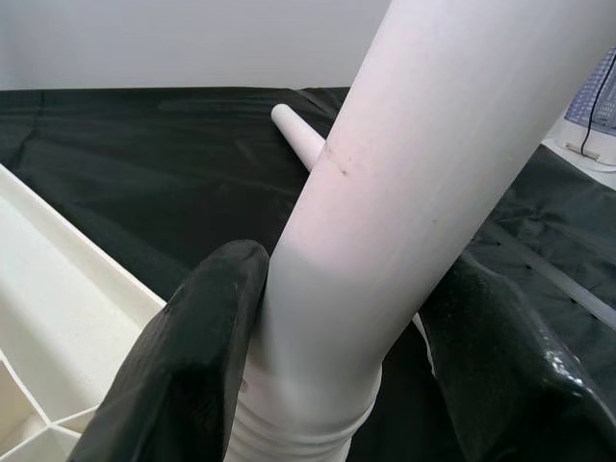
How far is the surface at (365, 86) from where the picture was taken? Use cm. Approx. 7 cm.
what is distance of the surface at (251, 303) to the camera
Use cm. Approx. 7 cm.
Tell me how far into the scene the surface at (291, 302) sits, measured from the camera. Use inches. Approx. 3 in.
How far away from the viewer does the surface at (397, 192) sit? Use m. Approx. 0.06 m.
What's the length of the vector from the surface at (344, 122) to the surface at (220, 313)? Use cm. Approx. 4 cm.
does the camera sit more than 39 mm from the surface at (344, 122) Yes.
